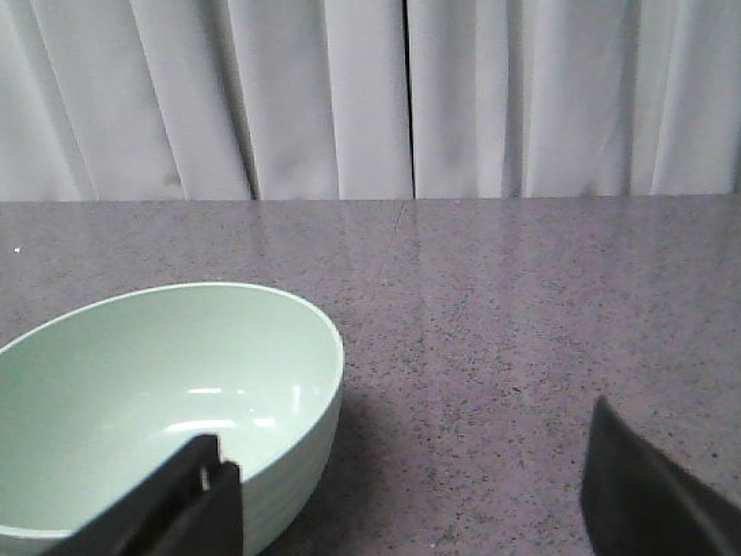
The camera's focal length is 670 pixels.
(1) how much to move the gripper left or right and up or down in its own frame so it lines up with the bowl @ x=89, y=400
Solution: 7.5 inches left, 5.3 inches down
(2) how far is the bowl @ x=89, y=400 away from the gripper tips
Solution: 13.8 inches
